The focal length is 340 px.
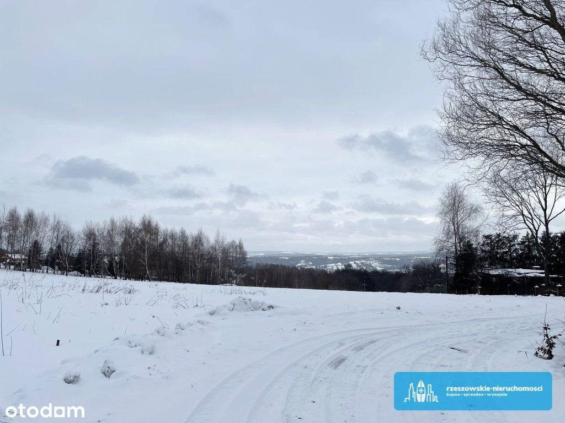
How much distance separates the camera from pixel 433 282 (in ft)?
180

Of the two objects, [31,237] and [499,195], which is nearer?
[499,195]

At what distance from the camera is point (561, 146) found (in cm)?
691

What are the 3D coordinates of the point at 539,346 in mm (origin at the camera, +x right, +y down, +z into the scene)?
(4890, 2574, 6441)

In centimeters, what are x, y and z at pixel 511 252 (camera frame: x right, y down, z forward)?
(2981, 536, 4419)

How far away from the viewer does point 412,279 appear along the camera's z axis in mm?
66750

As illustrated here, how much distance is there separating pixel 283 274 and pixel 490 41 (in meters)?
74.2

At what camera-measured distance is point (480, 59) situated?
7113mm

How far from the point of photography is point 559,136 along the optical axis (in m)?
7.35

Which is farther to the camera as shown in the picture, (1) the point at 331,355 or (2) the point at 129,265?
(2) the point at 129,265

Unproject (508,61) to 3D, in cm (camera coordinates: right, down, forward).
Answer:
(458, -305, 687)

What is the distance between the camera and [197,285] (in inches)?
780

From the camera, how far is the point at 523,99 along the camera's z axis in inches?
265

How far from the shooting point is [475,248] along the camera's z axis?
39156mm

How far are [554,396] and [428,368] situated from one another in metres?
1.52

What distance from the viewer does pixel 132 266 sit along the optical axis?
56281 mm

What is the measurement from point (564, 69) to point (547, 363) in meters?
5.46

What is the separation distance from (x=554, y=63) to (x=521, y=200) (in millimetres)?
27142

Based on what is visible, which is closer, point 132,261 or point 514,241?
point 514,241

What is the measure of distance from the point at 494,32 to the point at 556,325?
8.36 meters

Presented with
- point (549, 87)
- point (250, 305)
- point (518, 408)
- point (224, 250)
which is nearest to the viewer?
point (518, 408)

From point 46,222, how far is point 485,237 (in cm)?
7111

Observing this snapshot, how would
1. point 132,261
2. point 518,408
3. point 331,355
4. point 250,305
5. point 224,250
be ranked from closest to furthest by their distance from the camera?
point 518,408 < point 331,355 < point 250,305 < point 132,261 < point 224,250
